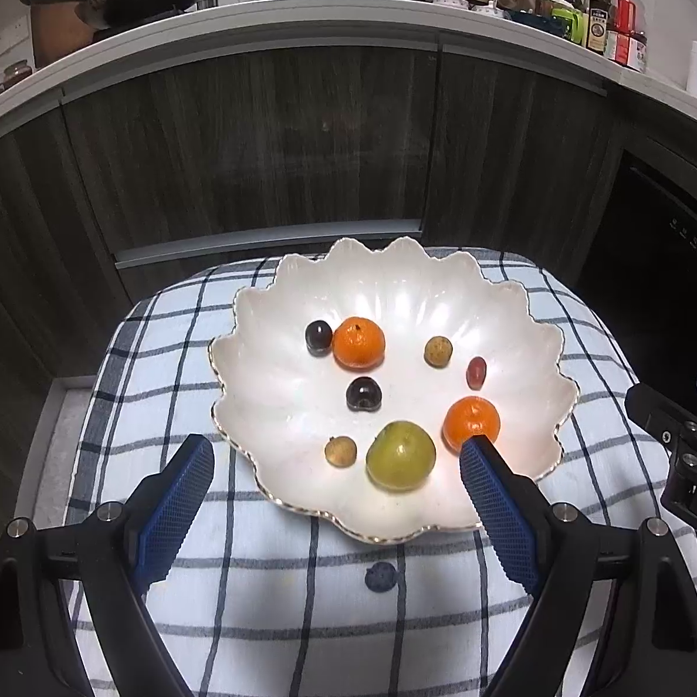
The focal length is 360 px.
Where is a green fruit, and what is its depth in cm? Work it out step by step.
Position in the image: (401, 456)
Edges: (381, 486), (422, 428)
Size in the image = √((422 - 381)² + (486 - 428)²) = 71 px
Actual size ≈ 4.8 cm
Depth = focal length · actual size / size in the image = 360 · 4.8 / 71 = 24.3 cm
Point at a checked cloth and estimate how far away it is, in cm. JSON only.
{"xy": [264, 612], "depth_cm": 19.0}
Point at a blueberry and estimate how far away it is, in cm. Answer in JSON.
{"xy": [381, 575], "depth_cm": 20.0}
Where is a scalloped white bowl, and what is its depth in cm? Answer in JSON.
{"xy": [280, 405], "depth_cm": 29.2}
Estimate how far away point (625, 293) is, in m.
0.550
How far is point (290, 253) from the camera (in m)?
0.620
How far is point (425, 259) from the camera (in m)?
0.353
